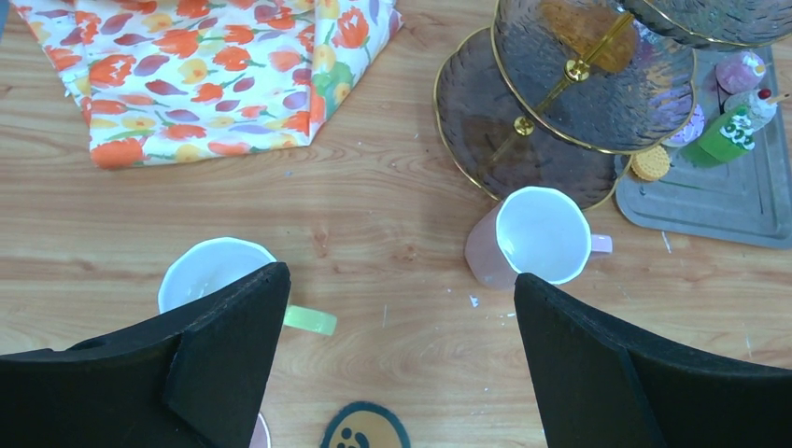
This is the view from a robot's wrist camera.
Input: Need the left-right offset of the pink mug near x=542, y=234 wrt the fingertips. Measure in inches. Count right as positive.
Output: 5.0
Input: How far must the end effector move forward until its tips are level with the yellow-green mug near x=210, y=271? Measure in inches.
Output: 3.6
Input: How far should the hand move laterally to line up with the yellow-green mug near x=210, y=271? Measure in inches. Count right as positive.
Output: -6.0
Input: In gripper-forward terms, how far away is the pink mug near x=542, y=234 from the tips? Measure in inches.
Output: 6.1
